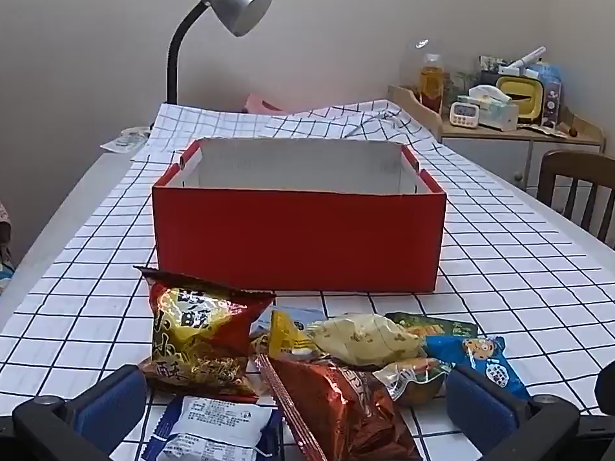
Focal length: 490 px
Prompt: is the red box at (245, 212) thinner than 46 cm across
[a] Yes [b] No
Response: [a] Yes

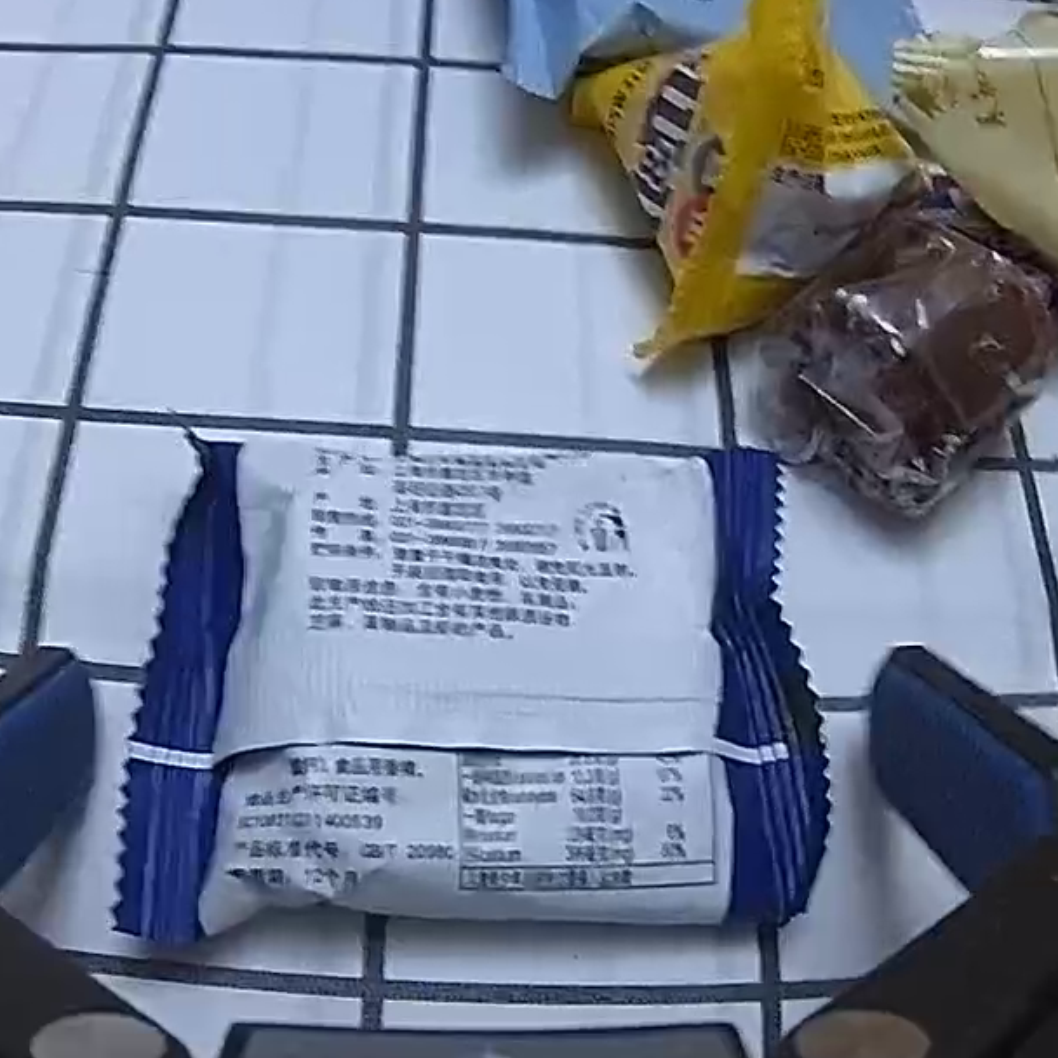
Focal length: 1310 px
Prompt: is the blue packet at (432, 681) thinner than 6 cm across
[a] Yes [b] No
Response: [b] No

